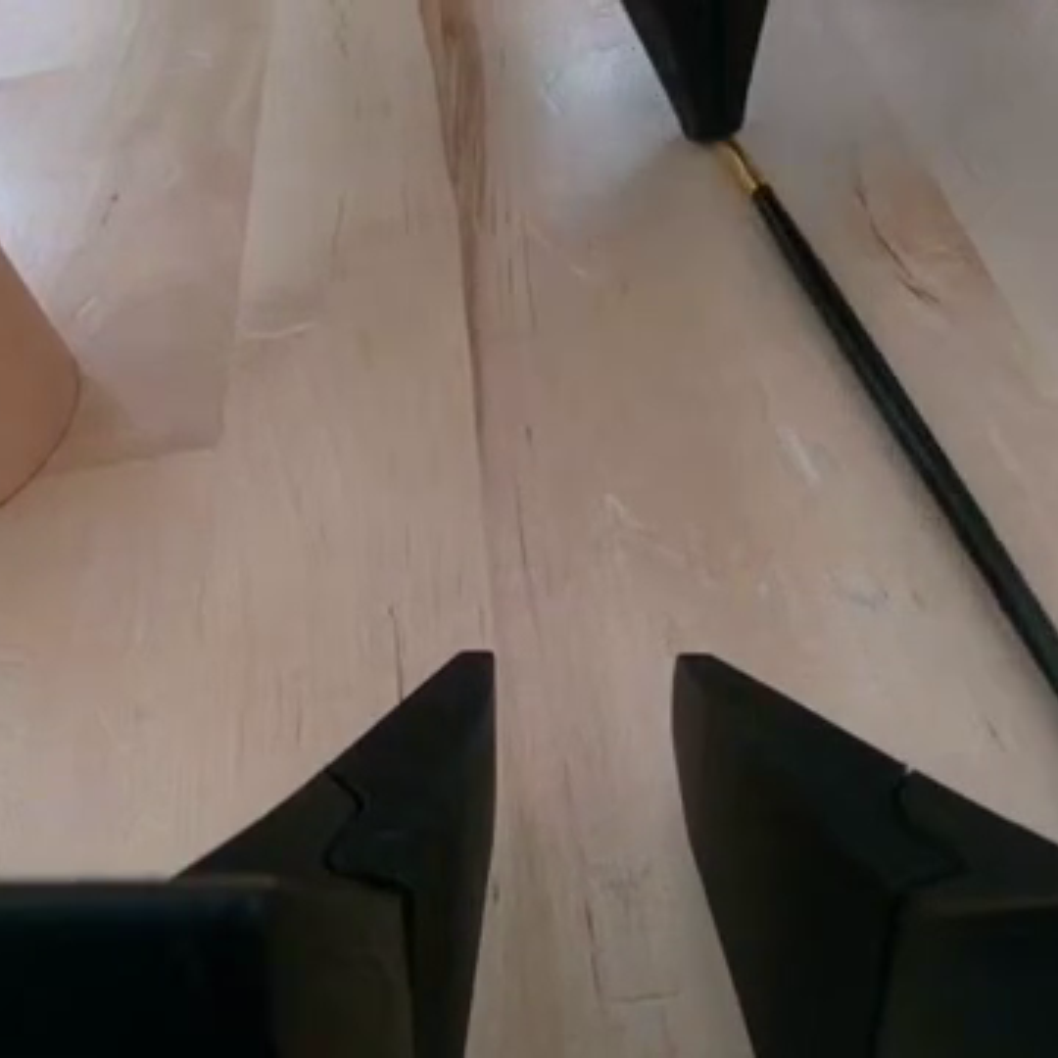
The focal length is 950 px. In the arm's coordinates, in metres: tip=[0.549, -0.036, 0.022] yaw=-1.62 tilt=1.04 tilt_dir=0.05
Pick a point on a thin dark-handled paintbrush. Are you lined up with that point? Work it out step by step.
Thin dark-handled paintbrush: at (959, 501)
Going straight down, the gripper lands at: (603, 777)
Gap right in the picture ≈ 0.055 m
Gap up in the picture ≈ 0.038 m
Picture right, in the arm's axes = (cos(yaw), sin(yaw)) = (cos(-1.62), sin(-1.62)) = (-0.049, -0.999)
Picture up, in the arm's axes = (-sin(yaw), cos(yaw)) = (0.999, -0.049)
Move = gap right * picture right + gap up * picture up = 0.055 * (-0.049, -0.999) + 0.038 * (0.999, -0.049) = (0.035, -0.057) m
New position = tip + move = (0.549, -0.036) + (0.035, -0.057) = (0.584, -0.093) m
Distance to move = sqrt(0.035^2 + (-0.057)^2) = 0.067 m
Lined up (within 0.02 m)? 0.067 >= 0.02, so no
